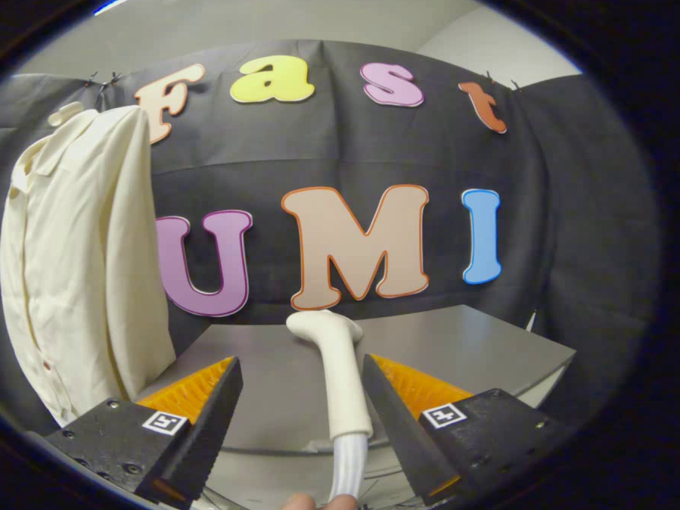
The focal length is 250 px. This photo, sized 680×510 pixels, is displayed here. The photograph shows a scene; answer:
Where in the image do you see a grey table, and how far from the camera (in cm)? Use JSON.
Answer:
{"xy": [457, 347], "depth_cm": 30.2}

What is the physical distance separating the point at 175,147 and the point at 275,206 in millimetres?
337

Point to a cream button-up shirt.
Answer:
[80,265]

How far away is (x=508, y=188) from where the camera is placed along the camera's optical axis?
629 mm

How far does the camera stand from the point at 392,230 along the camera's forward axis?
0.57 metres

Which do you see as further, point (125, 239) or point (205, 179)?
point (205, 179)

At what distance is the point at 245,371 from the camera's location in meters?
0.26

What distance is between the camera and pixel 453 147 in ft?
1.93

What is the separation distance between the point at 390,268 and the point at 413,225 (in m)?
0.13

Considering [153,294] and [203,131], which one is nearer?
[153,294]

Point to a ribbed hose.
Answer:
(349, 461)

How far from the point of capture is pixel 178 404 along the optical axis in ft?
0.23

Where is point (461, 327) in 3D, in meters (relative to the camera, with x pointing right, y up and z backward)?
(0.212, -0.138, -0.373)

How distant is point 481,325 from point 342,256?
13.34 inches

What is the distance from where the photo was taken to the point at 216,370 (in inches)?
4.47

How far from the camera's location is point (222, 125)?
1.607ft

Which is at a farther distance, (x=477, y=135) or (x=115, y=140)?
(x=477, y=135)

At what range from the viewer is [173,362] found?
24.7 cm

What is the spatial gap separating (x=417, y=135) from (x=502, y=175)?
323 millimetres

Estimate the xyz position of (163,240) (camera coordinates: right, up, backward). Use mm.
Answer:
(-426, 44, -493)
